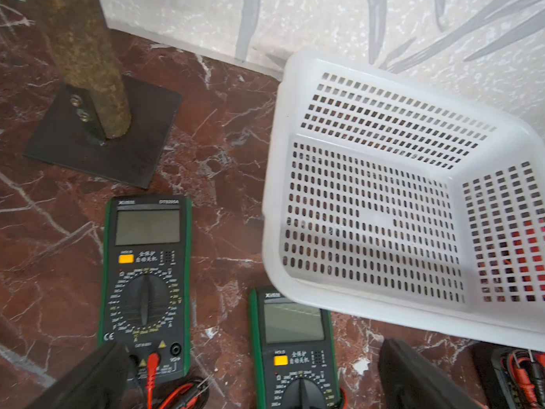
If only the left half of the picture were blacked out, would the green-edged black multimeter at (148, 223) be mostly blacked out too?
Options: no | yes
yes
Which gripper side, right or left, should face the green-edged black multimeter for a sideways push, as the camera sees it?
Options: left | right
left
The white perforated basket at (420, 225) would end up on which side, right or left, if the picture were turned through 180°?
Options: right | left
left
